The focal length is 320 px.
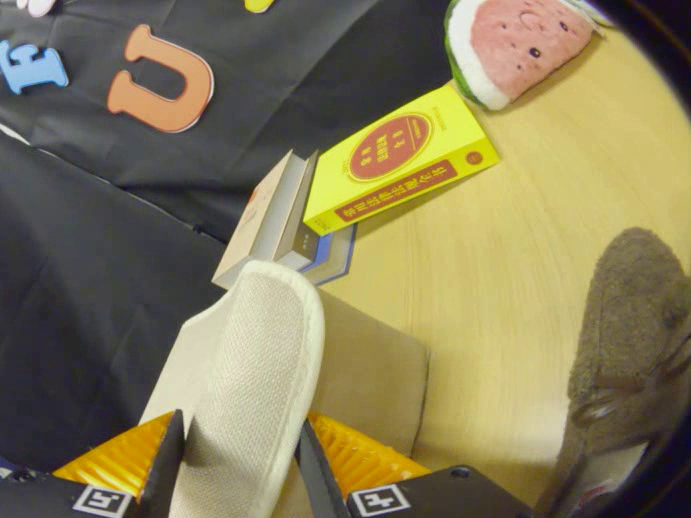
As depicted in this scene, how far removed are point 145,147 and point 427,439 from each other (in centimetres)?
103.7

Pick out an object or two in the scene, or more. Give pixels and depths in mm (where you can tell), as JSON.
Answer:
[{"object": "worktop", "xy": [520, 274], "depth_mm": 236}, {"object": "yellow box", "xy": [400, 159], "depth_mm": 377}, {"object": "beige shoe", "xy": [240, 424], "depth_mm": 104}, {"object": "watermelon slice", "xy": [515, 39]}, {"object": "brown fuzzy shoe", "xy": [635, 344]}]

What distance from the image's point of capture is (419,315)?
0.985ft

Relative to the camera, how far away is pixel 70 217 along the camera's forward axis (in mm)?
787

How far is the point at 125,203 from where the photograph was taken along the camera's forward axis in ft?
2.945

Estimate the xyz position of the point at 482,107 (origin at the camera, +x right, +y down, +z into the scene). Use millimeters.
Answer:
(207, -229, 363)

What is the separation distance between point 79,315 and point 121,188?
0.534 meters

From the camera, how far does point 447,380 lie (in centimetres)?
22.9

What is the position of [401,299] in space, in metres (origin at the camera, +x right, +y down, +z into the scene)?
(0.060, 0.047, 0.332)

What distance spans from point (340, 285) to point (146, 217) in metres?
0.843

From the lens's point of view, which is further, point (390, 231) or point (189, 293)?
point (189, 293)

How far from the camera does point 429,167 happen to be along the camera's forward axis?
1.125 feet

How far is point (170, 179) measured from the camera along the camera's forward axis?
2.826 feet

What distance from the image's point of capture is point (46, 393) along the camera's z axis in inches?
23.27

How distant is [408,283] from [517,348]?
15.7cm

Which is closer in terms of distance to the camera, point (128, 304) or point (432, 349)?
point (432, 349)

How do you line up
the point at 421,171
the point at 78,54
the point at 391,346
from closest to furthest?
the point at 391,346 → the point at 421,171 → the point at 78,54

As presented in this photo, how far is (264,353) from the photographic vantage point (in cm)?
12.5
